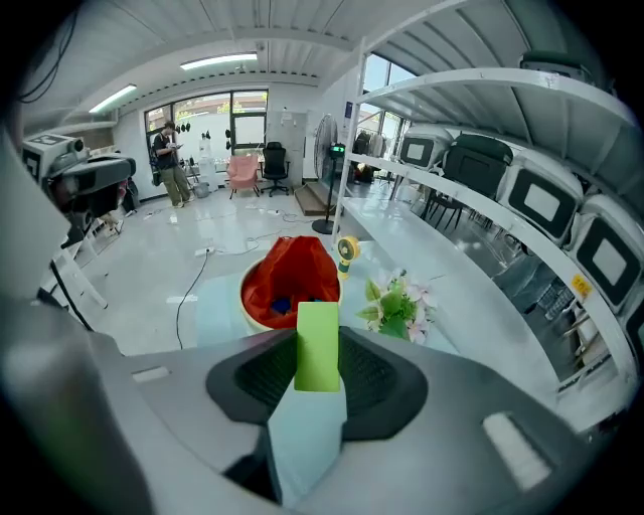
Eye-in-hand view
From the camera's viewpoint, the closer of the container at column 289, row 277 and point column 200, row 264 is the container at column 289, row 277.
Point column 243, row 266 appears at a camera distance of 145.5 cm.
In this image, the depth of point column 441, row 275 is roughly 60.4 cm.
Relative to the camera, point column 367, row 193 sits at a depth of 350.7 cm.
